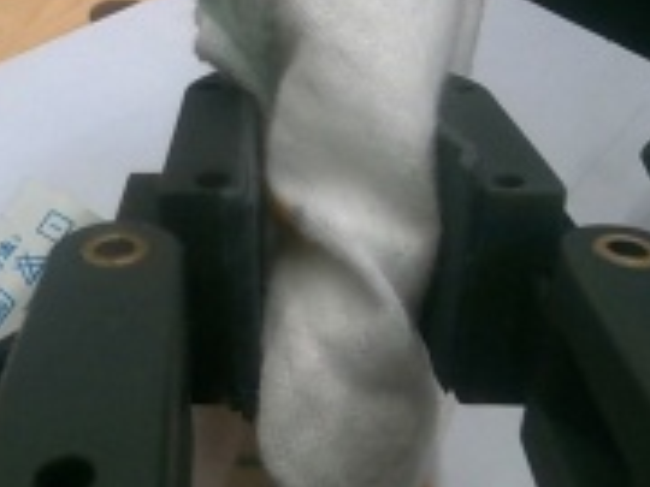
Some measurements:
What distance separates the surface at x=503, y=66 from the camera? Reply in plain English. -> The surface at x=503, y=66 sits about 54.9 centimetres away.
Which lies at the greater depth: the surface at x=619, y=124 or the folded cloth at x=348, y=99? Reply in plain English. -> The surface at x=619, y=124 is deeper.
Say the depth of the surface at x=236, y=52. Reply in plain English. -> I'd estimate 10.3 centimetres.
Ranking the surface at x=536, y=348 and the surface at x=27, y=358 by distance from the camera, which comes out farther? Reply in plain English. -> The surface at x=536, y=348.
